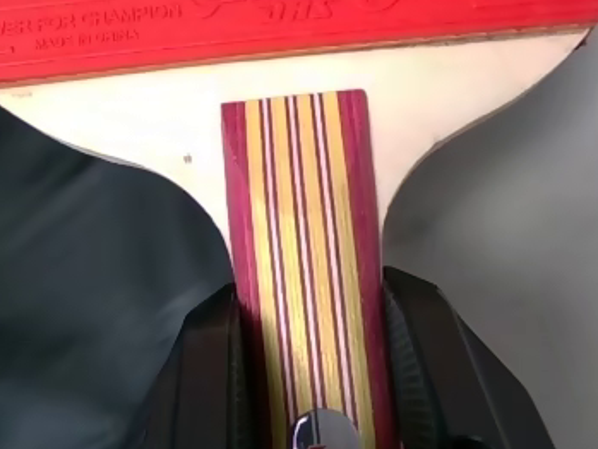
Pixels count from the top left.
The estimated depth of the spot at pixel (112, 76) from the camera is 122 mm.
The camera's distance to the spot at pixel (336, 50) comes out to 122 mm.
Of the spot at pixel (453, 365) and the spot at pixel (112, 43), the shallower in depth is the spot at pixel (453, 365).
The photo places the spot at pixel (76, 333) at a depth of 199 mm.
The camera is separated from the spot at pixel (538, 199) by 184 mm.
